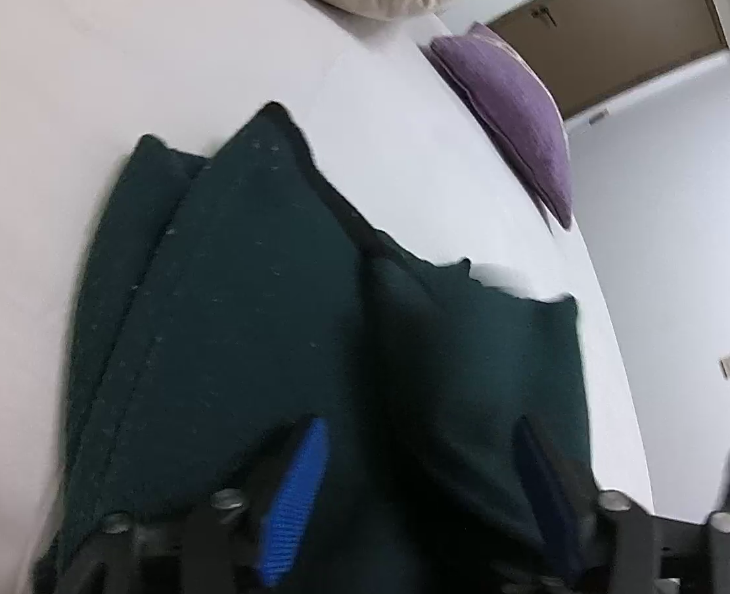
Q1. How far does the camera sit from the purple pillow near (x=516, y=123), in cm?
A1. Roughly 64.7 cm.

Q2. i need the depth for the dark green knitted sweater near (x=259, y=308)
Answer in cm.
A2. It's about 14.7 cm away.

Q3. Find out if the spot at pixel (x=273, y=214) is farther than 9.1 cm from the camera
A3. yes

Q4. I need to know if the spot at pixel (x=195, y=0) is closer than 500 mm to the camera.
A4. yes

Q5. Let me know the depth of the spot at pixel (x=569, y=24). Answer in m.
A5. It's about 2.028 m away.

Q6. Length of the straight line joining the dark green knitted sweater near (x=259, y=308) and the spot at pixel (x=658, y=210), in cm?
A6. Around 237.2 cm.

